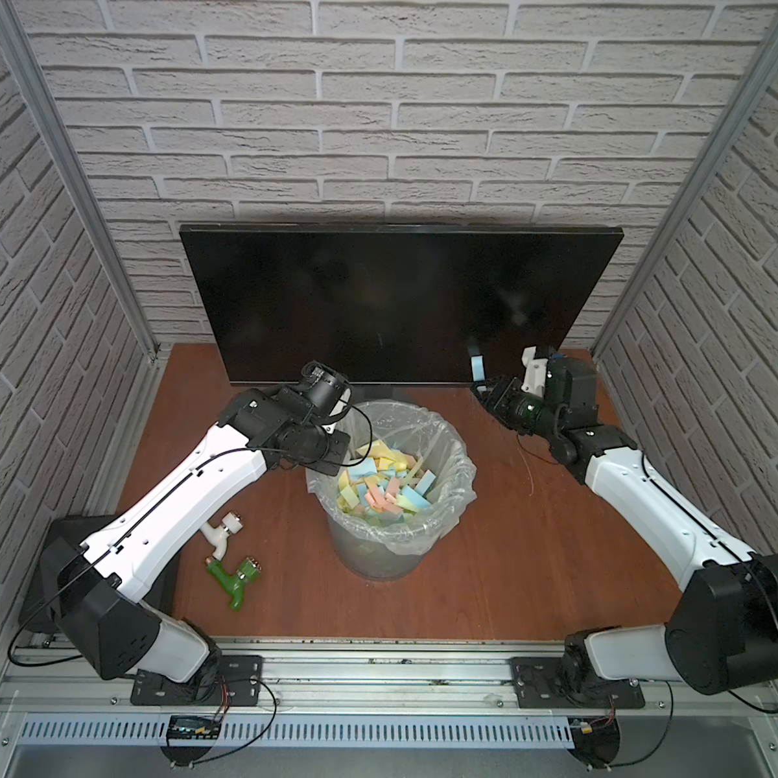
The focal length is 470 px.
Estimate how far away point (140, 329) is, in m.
1.18
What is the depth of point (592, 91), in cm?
80.2
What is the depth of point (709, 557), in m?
0.45
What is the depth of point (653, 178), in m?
0.92
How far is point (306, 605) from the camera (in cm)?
83.4
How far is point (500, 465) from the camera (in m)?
1.01
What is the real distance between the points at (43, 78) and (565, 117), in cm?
89.6
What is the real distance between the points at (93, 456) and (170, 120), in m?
0.68
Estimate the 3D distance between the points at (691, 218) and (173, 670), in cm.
120.2
